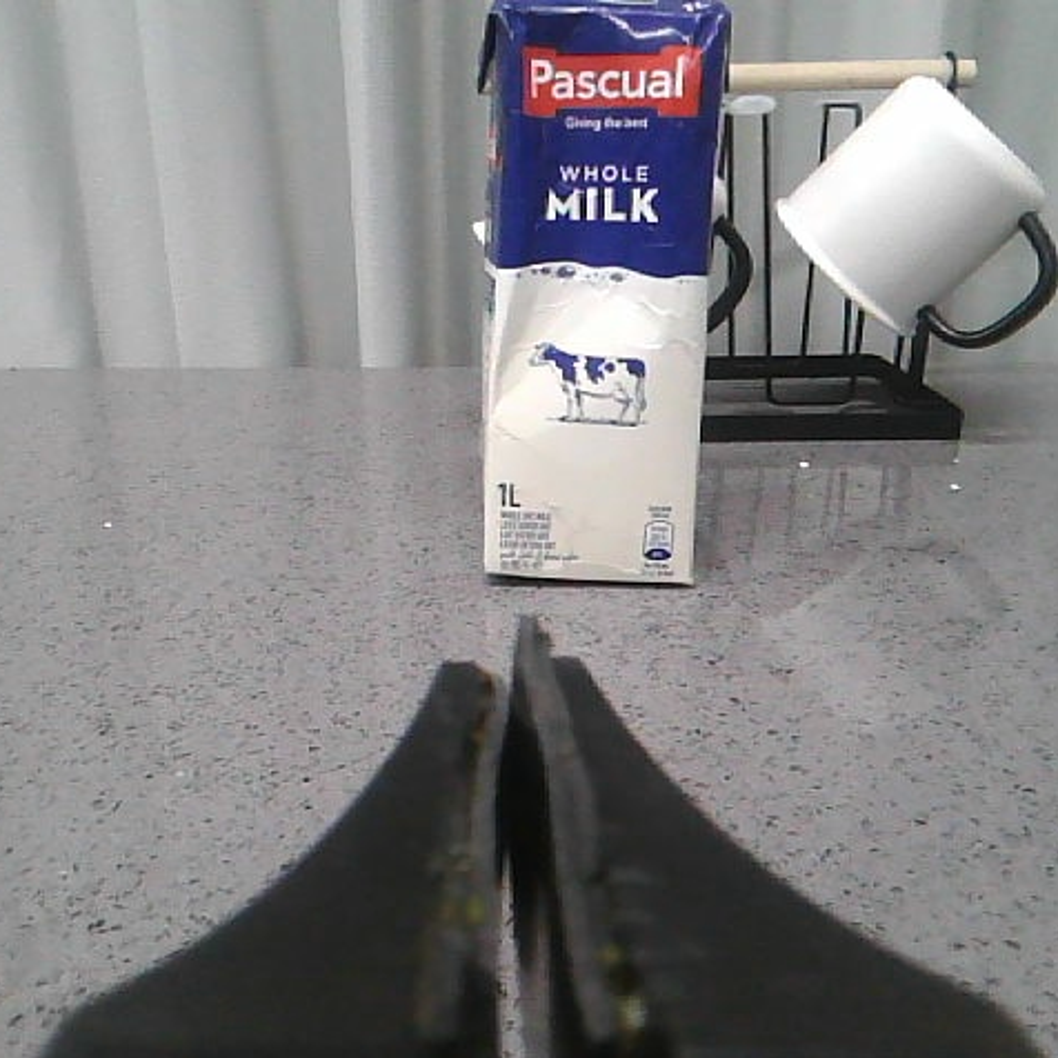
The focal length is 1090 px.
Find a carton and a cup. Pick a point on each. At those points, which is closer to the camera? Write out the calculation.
Carton: pixel (607, 90), depth ≈ 33.6 cm
Cup: pixel (914, 201), depth ≈ 49.2 cm
Comparison: 33.6 < 49.2
Answer: carton
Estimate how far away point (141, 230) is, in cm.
69.7
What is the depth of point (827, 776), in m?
0.286
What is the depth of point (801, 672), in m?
0.337
